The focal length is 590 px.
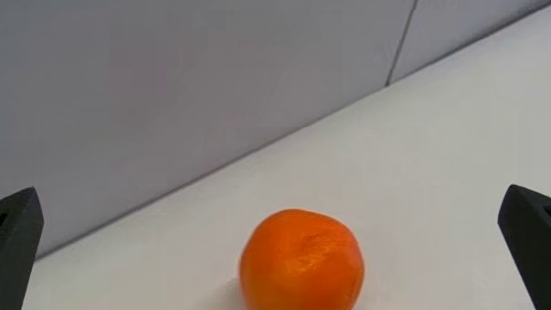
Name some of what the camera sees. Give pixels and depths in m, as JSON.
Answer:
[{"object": "orange", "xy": [301, 272], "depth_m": 0.329}]

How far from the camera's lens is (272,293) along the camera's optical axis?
1.089ft

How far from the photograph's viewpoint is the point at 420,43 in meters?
0.546

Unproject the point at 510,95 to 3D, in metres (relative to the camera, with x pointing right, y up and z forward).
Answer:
(0.215, 0.053, 0.571)

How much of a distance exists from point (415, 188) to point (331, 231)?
15.3 centimetres

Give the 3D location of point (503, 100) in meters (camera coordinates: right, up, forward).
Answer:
(0.208, 0.048, 0.565)

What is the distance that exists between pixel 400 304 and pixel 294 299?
105 millimetres

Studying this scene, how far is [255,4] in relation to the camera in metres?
0.375

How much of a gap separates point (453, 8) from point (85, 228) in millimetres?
364

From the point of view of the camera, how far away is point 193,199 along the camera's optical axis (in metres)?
0.443

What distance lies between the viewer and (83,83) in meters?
0.327

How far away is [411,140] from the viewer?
0.515 meters

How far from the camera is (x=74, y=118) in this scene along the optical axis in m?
0.337

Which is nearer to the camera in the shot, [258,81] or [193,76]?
[193,76]

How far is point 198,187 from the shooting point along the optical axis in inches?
17.82

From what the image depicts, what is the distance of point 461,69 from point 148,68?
0.348m

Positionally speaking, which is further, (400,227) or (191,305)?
(400,227)

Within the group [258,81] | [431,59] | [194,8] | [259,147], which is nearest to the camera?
[194,8]
